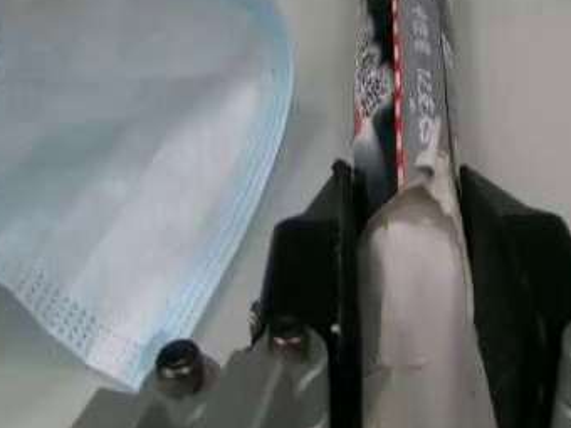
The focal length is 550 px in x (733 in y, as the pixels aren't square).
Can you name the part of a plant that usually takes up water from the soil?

The roots

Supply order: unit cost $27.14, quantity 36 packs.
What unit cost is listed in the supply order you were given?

$27.14

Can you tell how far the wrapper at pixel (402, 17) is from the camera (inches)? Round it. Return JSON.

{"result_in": 6}

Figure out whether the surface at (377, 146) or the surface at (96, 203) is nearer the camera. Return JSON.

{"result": "surface at (377, 146)"}

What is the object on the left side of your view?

It is a light-blue disposable face mask.

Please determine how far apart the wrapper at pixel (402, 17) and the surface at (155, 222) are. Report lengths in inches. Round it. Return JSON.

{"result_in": 3}

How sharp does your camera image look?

Somewhat blurry and low resolution

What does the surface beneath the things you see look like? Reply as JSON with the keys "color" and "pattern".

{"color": "pale grey", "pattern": "plain"}

